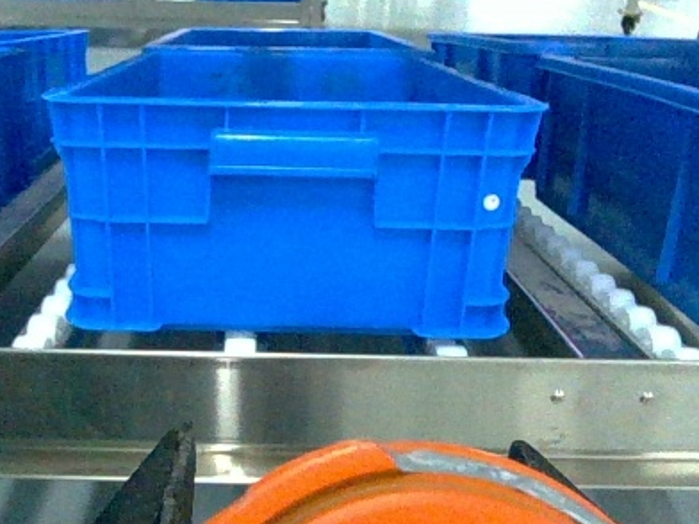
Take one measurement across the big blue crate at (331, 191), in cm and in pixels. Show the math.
Actual size ≈ 29.3 cm
Edges: (68, 185), (515, 196)
Size in pixels = √((515 − 68)² + (196 − 185)²) = 447 px
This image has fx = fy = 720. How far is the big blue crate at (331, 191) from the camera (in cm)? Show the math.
Distance = focal length × actual size ÷ size in pixels = 720 × 29.3 ÷ 447 = 47.2 cm
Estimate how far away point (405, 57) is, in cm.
84.1
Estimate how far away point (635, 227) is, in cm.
64.8
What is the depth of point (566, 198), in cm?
79.7
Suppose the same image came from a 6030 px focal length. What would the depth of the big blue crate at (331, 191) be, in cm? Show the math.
Distance = focal length × actual size ÷ size in pixels = 6030 × 29.3 ÷ 447 = 395.3 cm
